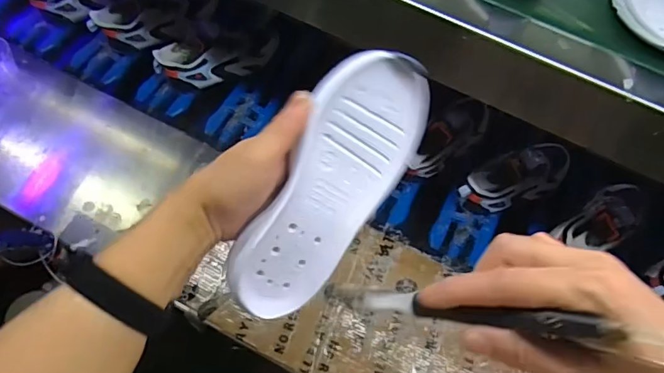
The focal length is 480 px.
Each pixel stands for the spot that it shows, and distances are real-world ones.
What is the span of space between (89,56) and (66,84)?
6.8 cm

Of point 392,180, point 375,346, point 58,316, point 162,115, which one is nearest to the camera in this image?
point 58,316

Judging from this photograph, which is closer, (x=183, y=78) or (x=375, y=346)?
(x=375, y=346)

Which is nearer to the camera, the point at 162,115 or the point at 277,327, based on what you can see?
the point at 277,327

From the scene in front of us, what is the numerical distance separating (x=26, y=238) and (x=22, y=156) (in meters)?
0.21

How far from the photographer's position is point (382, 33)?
2.547ft

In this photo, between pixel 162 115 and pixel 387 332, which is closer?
pixel 387 332

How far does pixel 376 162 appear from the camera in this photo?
1.247ft

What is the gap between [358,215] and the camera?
385mm

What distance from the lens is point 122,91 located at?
82.3 cm

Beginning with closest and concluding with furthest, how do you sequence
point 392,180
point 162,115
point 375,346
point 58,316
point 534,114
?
point 58,316, point 392,180, point 375,346, point 534,114, point 162,115

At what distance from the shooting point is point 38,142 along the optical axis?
0.73 m

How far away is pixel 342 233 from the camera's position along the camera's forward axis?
1.262ft

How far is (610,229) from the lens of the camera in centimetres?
66.3

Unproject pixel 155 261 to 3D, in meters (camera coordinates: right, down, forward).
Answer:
(-0.122, 0.052, 0.336)

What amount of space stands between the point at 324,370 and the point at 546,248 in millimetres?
441

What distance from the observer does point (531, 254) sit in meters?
0.26

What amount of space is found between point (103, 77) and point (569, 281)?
30.50 inches

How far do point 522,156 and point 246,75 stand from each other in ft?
1.49

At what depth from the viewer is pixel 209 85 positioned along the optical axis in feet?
2.58

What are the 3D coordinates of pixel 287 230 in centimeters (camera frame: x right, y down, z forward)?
(-3.4, 3.4, 37.5)

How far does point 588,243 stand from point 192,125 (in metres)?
0.63

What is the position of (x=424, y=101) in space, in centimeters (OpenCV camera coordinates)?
(6.8, -6.3, 35.9)
